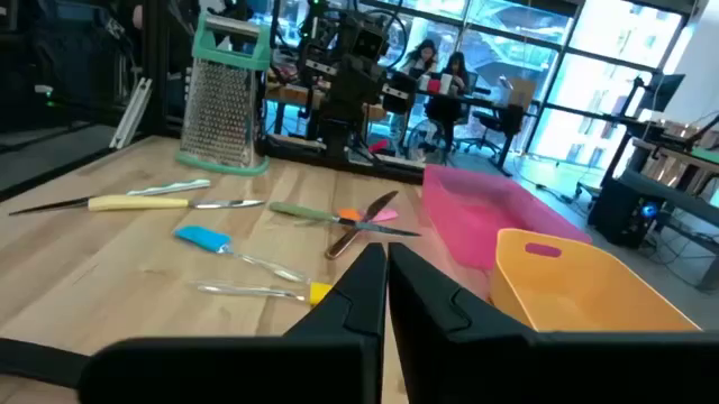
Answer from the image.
Choose false or true: in the wrist camera view, the gripper is to the left of the yellow-handled knife at pixel (114, 202).
A) true
B) false
B) false

When packing items in order from the camera's right side to its left side, would the gripper be packed before the yellow-handled knife at pixel (114, 202)?
A) yes
B) no
A) yes

If this photo were flipped horizontally, would the green-handled knife at pixel (278, 207) appear on the right or left side of the gripper?
A) right
B) left
A) right

